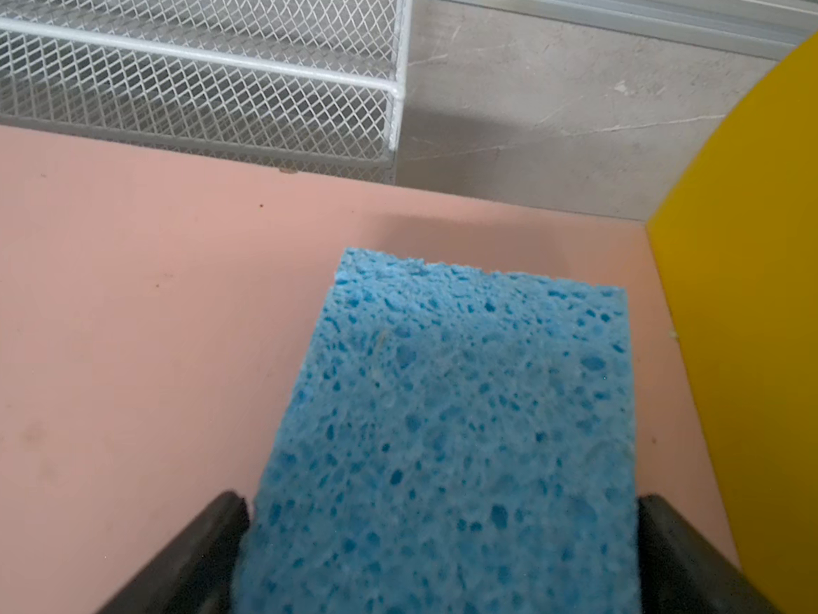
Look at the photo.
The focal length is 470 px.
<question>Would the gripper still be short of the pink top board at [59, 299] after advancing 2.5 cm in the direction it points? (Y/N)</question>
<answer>Y.</answer>
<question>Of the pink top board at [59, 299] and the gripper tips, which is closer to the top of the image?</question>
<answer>The pink top board at [59, 299].</answer>
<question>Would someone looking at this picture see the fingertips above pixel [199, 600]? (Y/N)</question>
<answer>Y.</answer>
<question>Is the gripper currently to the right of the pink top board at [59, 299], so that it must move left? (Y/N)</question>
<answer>Y.</answer>
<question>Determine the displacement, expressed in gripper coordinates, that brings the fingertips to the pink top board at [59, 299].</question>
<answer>Left 9.7 cm, up 2.1 cm and forward 4.2 cm.</answer>
